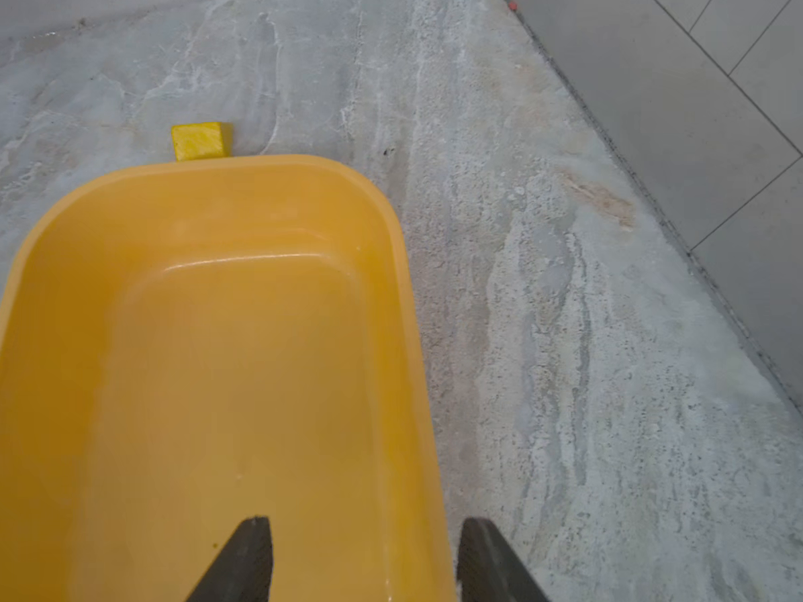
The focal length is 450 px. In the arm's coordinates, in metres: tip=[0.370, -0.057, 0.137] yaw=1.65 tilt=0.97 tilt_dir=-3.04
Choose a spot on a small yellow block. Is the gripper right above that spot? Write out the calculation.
Small yellow block: at (201, 141)
Going straight down, the gripper lands at: (379, 532)
Error right in the picture ≈ -0.110 m
Error up in the picture ≈ 0.195 m
Picture right, in the arm's axes = (cos(yaw), sin(yaw)) = (cos(1.65), sin(1.65)) = (-0.079, 0.997)
Picture up, in the arm's axes = (-sin(yaw), cos(yaw)) = (-0.997, -0.079)
Move = error right * picture right + error up * picture up = -0.110 * (-0.079, 0.997) + 0.195 * (-0.997, -0.079) = (-0.186, -0.125) m
Goal = tip + move = (0.370, -0.057) + (-0.186, -0.125) = (0.184, -0.182) m
Length of the move = sqrt((-0.186)^2 + (-0.125)^2) = 0.224 m
Lined up (within 0.02 m)? 0.224 >= 0.02, so no
